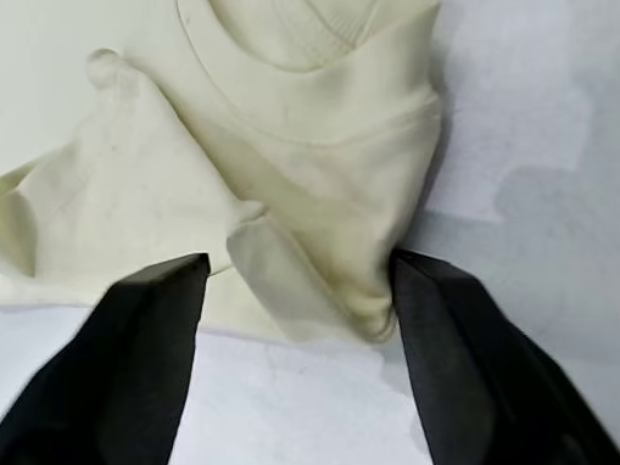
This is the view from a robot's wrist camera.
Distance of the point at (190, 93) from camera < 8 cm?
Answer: nope
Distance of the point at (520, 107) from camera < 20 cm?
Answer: yep
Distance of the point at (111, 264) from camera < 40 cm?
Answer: yep
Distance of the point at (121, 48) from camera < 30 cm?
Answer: yep
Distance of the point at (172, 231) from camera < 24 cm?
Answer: yep
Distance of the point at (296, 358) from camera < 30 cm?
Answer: yep
